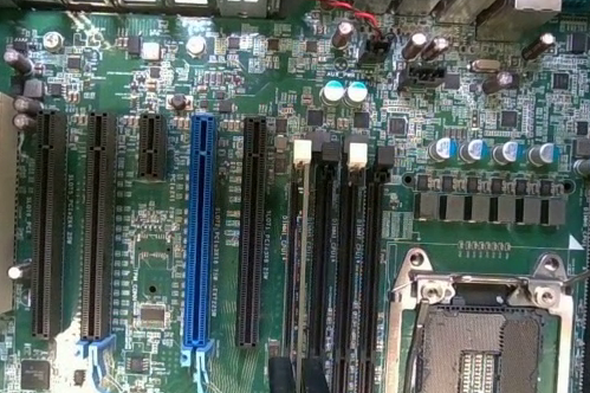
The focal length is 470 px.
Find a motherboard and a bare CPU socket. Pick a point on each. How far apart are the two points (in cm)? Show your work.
Motherboard: at (154, 84), depth ≈ 18.9 cm
Bare CPU socket: at (478, 358), depth ≈ 18.9 cm
Offset across the image ≈ 17.3 cm
Depth offset = 18.9 - 18.9 = 0.0 cm
Total distance = √(offset across the image² + depth offset²) = √(17.3² + 0.0²) = 17.3 cm
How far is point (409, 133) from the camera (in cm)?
18.9
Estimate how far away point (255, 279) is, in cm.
18.5
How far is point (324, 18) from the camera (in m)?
0.189
